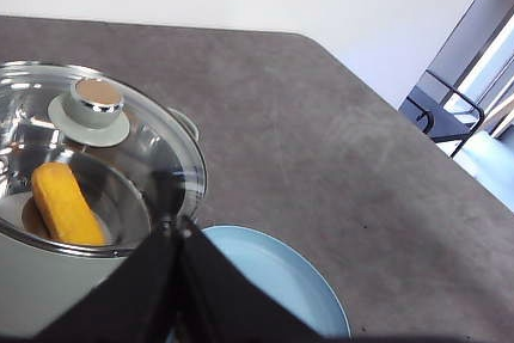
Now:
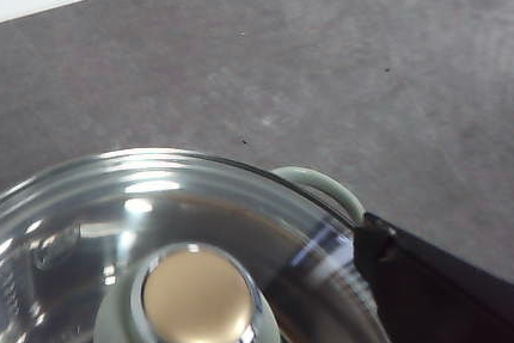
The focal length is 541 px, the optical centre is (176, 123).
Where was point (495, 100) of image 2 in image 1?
[330, 152]
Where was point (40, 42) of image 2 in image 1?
[38, 33]
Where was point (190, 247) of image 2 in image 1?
[99, 84]
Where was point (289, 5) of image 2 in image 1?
[216, 63]
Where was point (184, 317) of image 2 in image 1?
[89, 98]
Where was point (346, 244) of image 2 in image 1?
[181, 138]
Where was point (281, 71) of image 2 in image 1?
[195, 96]
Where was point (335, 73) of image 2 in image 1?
[230, 108]
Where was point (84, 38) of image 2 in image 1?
[68, 40]
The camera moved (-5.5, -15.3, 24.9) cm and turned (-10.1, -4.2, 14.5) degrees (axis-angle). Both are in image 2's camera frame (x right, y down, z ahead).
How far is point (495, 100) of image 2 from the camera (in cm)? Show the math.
Same point in image 1: (330, 152)
Lens distortion: small
Corrected for the turn = (330, 152) rotated by (10.1, 4.2, -14.5) degrees = (366, 10)
Shift in x = 366 - 495 = -129 px
Pixels from centre = 366 - 176 = 190 px
Depth = (focal length * move right - pixels from centre * move ahead) / shift = (541 * (-5.5) - 190 * 24.9) / (-129) = (-2975.5 - 4731) / (-129) = -7706.5 / (-129) = 59.7 cm
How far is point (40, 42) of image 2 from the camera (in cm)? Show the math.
Same point in image 1: (38, 33)
Lens distortion: small
Corrected for the turn = (38, 33) rotated by (10.1, 4.2, -14.5) degrees = (44, -31)
Shift in y = -31 - 42 = -73 px
Pixels from centre = -31 - 123 = -154 px
Depth = (focal length * move down - pixels from centre * move ahead) / shift = (541 * (-15.3) - (-154) * 24.9) / (-73) = (-8277.3 - (-3834.6)) / (-73) = -4442.7 / (-73) = 60.9 cm
